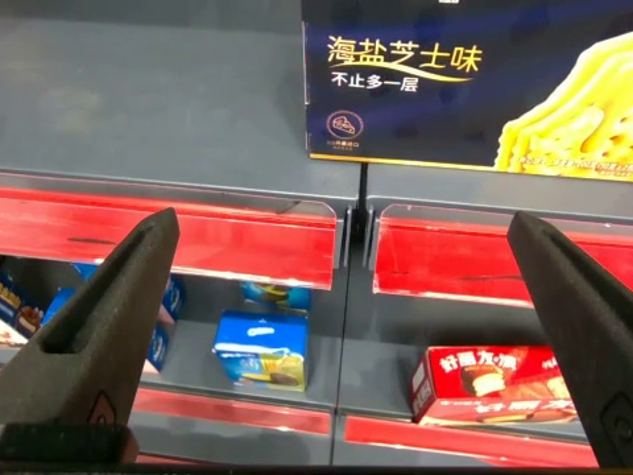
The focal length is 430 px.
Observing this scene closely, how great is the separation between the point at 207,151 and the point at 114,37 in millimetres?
131

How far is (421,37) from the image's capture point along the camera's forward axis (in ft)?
0.53

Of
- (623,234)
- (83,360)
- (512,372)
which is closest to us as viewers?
(83,360)

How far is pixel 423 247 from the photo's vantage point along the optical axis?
0.663ft

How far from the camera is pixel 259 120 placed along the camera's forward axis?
23.5cm

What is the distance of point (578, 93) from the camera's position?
0.17 metres

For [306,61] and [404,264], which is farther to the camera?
[404,264]

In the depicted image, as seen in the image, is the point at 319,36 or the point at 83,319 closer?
the point at 83,319

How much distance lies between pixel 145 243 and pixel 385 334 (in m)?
0.51

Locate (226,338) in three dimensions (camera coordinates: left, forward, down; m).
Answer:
(0.096, 0.457, 0.108)

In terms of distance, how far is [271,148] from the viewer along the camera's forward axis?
8.77 inches

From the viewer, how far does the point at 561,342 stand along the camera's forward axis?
98mm

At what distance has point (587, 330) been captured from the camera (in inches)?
3.46

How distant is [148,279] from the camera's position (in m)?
0.10

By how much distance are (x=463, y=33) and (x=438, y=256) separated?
3.79 inches

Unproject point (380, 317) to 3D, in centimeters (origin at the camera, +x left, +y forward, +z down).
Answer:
(-8.8, 58.8, 11.0)

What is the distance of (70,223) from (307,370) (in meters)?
0.40

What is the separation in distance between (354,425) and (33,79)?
47.5cm

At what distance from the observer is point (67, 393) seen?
0.07 meters

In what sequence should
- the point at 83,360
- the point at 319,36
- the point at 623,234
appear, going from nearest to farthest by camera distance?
1. the point at 83,360
2. the point at 319,36
3. the point at 623,234

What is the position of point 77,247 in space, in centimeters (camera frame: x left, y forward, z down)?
(13.0, 23.1, 0.5)

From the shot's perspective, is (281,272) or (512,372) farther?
(512,372)

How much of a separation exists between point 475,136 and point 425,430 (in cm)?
42.8
